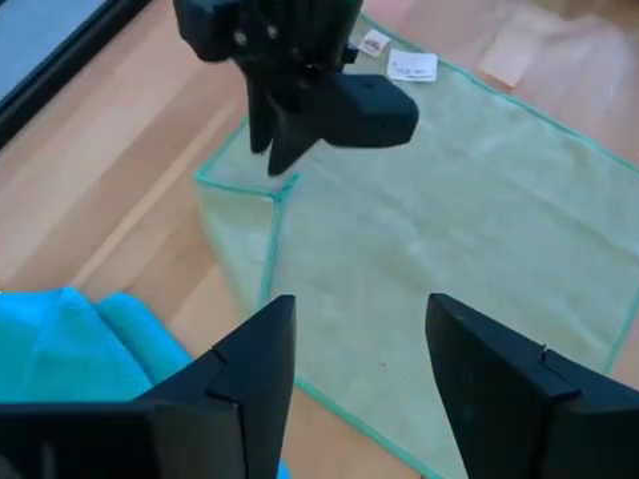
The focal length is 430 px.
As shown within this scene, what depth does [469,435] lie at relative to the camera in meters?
0.074

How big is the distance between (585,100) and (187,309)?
0.444 m

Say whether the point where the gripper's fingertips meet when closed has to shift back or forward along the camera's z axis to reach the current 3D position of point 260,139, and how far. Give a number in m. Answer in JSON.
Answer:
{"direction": "forward", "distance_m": 0.228}

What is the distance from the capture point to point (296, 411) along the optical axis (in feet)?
1.127

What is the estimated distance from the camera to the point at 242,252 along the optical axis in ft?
1.258

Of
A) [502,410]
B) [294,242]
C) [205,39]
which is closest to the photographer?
[502,410]

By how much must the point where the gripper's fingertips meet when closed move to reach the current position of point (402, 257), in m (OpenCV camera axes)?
(0.064, -0.004, 0.276)

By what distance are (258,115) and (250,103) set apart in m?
0.011

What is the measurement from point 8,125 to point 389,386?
0.426 m

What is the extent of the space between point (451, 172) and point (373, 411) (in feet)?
0.754

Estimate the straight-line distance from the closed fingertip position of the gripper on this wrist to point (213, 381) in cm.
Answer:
5.2

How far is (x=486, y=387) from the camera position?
0.068 metres

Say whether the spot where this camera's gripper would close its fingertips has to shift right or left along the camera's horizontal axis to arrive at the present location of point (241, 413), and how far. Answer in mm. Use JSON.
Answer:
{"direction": "left", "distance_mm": 20}

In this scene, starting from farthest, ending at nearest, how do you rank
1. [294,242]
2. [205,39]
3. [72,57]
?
1. [72,57]
2. [294,242]
3. [205,39]

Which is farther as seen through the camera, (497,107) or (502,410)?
(497,107)

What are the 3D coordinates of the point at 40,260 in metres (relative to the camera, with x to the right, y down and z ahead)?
(-0.247, 0.018, 0.377)

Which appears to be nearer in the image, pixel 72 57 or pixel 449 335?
pixel 449 335

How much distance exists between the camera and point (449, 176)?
411 mm

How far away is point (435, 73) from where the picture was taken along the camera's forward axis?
448mm

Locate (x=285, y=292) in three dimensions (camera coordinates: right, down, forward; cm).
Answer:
(-2.9, 4.6, 37.3)

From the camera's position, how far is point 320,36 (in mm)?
249

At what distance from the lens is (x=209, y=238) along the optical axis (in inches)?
15.23

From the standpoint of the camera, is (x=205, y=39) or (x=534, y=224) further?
(x=534, y=224)

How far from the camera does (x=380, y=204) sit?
400mm

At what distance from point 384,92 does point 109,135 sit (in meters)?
0.298

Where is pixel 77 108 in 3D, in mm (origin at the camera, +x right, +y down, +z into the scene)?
(-240, -130, 425)

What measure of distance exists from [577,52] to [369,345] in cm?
38.7
